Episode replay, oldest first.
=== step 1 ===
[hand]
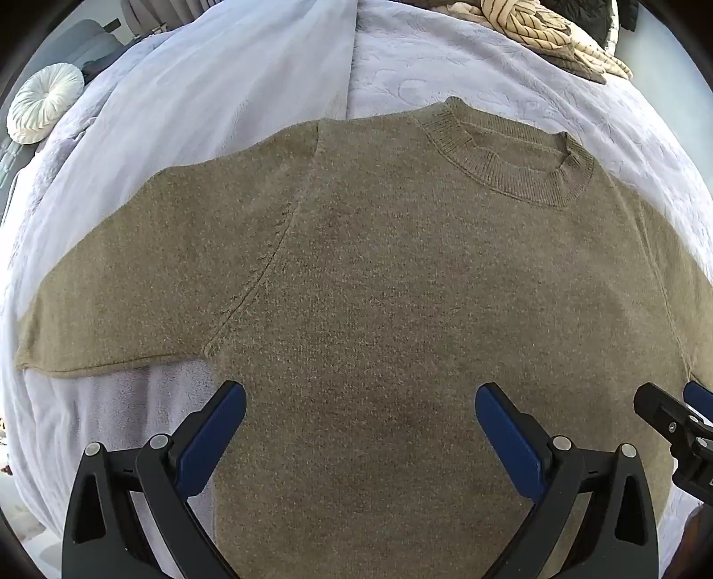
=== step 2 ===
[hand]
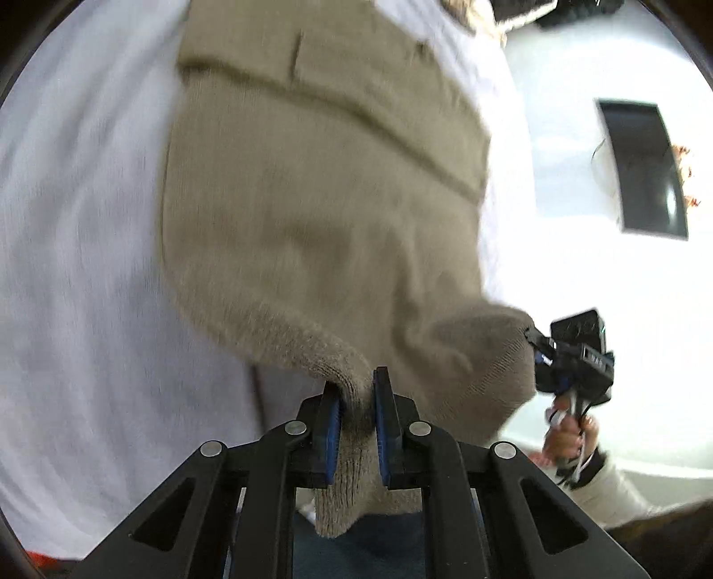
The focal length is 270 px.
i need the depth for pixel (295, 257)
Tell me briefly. Approximately 19 centimetres.
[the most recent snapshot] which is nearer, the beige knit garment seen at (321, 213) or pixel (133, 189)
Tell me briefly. Pixel (133, 189) is nearer.
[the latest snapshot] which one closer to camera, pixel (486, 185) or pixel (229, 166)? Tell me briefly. Pixel (229, 166) is nearer.
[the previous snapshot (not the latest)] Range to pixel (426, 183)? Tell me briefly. Around 19 centimetres.
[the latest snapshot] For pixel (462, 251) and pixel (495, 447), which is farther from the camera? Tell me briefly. Pixel (462, 251) is the more distant one.
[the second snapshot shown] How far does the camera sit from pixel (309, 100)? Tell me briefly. Roughly 19 centimetres.
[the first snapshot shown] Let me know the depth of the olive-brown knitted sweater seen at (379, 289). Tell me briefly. 17 centimetres or so.
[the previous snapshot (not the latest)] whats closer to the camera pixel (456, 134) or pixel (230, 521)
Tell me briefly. Pixel (230, 521) is the nearer one.
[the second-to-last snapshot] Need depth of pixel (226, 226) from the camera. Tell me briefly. 19 centimetres from the camera.
